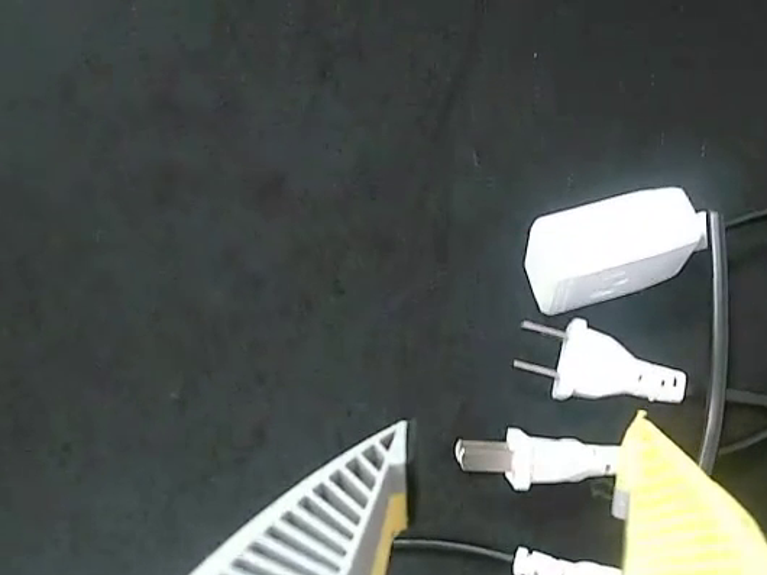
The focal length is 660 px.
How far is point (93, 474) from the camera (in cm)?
19.9
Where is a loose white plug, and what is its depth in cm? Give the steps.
Pixel: (536, 461)
Edges: (530, 487), (539, 436)
Size in pixels = √((539 − 530)² + (487 − 436)²) = 52 px
True size ≈ 1.5 cm
Distance = focal length × true size ÷ size in pixels = 660 × 1.5 ÷ 52 = 19.0 cm
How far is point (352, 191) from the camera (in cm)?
23.1
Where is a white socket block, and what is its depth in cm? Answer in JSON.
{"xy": [615, 249], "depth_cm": 19.3}
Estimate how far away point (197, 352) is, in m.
0.212
